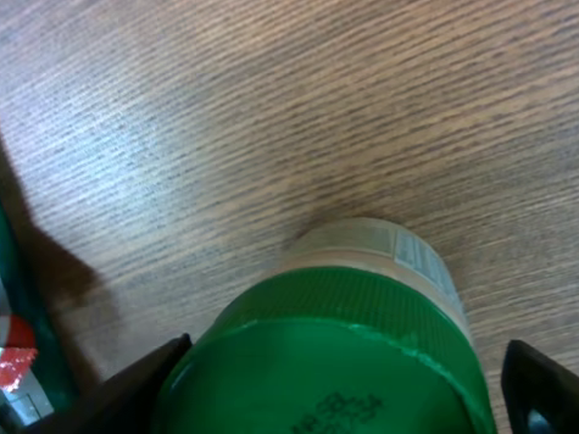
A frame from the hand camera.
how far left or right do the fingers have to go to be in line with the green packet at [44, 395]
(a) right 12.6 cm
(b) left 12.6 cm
b
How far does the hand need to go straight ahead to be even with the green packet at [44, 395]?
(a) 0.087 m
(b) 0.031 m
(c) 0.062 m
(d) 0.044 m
d
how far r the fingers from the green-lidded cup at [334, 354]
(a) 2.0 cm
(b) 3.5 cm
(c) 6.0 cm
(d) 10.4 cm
b
